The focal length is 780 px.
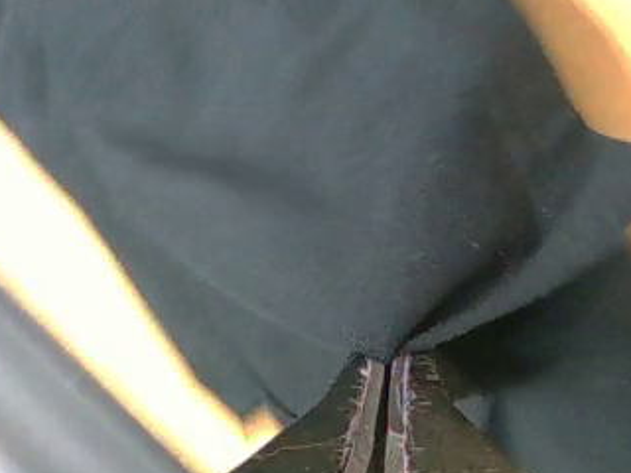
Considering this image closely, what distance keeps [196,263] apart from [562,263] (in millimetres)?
119

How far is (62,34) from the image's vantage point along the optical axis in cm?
25.0

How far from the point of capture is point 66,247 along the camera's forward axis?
0.35 meters

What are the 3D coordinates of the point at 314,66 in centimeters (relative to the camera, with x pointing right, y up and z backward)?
(0.0, 4.4, -20.5)

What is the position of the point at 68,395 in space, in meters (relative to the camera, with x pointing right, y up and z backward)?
(-0.121, -0.079, -0.403)

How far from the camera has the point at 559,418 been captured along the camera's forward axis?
21.1 centimetres

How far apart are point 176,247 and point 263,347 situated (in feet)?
0.16

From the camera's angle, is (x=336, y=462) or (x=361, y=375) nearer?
(x=336, y=462)

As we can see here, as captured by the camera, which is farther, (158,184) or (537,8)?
(158,184)

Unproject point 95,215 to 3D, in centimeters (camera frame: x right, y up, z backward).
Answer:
(-7.9, 0.7, -29.8)

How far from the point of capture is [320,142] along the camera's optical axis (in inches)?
8.28

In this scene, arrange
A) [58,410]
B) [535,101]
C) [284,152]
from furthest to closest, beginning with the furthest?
[58,410], [284,152], [535,101]

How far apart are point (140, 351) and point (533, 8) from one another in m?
0.23

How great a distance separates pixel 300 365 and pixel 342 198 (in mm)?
82

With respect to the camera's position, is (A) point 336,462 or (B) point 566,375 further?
(B) point 566,375

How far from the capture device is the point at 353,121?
202mm

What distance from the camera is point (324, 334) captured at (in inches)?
9.04

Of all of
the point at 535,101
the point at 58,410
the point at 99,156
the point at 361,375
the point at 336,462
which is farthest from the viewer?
the point at 58,410

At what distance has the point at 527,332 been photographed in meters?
0.20

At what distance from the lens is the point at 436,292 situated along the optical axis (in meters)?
0.20

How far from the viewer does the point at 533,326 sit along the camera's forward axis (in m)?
0.20

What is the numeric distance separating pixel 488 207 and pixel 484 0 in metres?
0.05

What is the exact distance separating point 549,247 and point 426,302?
0.117ft
